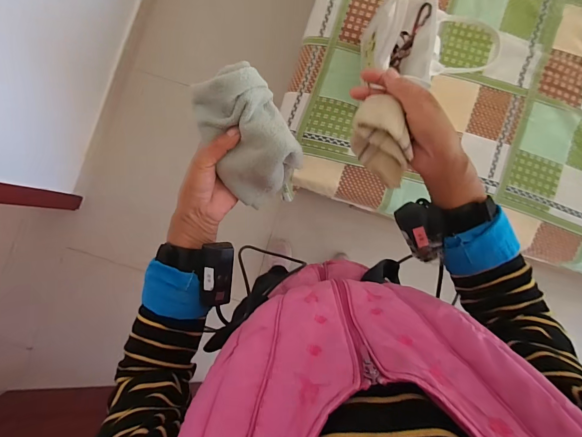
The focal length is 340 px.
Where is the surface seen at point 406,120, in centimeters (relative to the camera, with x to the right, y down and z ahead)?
(12.8, -10.9, 37.8)

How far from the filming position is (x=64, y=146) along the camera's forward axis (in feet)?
5.11

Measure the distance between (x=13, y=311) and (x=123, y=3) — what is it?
1338mm

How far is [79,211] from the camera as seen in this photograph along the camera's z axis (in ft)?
4.60

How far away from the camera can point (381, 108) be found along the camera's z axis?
0.37 metres

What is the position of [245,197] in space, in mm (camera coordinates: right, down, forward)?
(-54, -25, 406)

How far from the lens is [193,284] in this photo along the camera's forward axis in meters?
0.37

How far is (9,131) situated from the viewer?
4.413ft

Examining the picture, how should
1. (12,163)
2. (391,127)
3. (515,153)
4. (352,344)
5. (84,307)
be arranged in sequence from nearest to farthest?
1. (352,344)
2. (391,127)
3. (515,153)
4. (12,163)
5. (84,307)

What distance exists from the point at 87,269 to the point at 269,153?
4.644ft

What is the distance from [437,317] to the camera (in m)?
0.29

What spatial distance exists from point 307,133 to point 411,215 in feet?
1.96

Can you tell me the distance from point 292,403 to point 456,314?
0.526ft

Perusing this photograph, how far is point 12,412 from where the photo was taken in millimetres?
1332

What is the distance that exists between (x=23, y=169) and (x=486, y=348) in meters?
1.61

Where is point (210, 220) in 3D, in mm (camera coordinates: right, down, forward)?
(-92, 2, 393)

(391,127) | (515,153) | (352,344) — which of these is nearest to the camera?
(352,344)

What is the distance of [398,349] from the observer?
252 millimetres

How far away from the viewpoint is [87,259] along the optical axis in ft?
4.75

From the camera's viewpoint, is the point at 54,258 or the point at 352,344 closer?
the point at 352,344

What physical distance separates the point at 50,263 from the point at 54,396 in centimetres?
58.3

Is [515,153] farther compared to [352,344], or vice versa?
[515,153]

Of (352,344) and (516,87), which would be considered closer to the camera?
(352,344)
